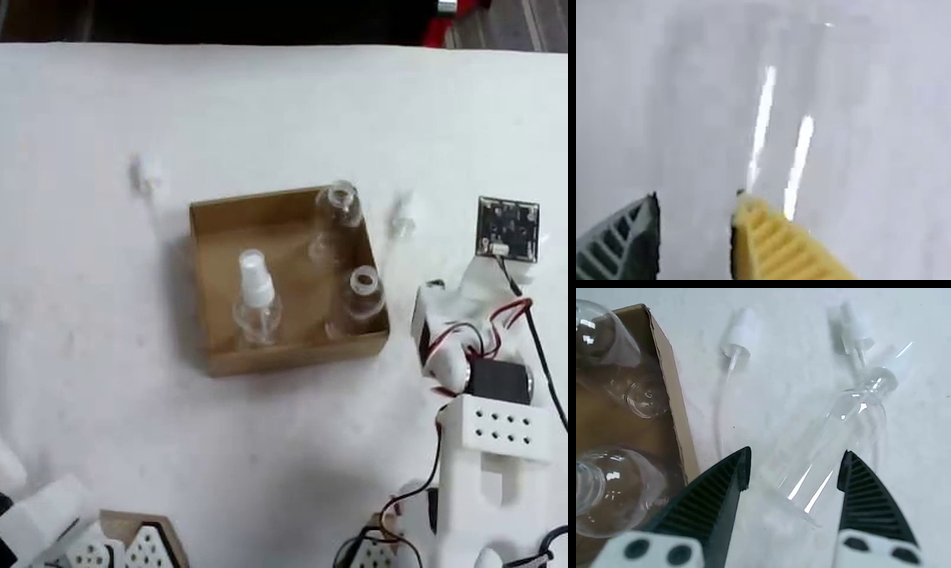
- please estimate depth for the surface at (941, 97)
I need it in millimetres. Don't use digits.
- two hundred three millimetres
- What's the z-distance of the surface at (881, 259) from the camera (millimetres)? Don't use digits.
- two hundred sixteen millimetres
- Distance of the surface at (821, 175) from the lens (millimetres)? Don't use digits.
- two hundred eight millimetres
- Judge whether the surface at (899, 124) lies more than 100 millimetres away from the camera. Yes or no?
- yes
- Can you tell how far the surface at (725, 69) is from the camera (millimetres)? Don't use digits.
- one hundred ninety-nine millimetres
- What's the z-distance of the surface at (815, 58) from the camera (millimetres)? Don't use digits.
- one hundred ninety-nine millimetres
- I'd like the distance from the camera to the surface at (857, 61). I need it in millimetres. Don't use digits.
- two hundred millimetres
